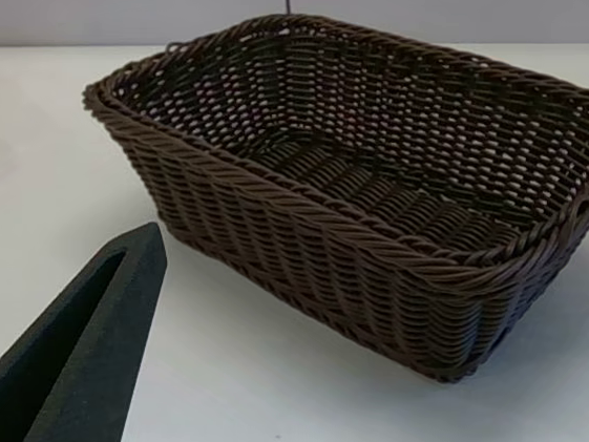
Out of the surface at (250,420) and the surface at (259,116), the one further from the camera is the surface at (259,116).
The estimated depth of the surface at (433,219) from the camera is 437 millimetres.
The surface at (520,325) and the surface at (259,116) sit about 253 millimetres from each other.
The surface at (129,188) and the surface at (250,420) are 248 millimetres apart.
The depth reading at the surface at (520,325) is 365 millimetres.
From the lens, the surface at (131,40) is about 751 millimetres away.
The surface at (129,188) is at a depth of 520 millimetres.
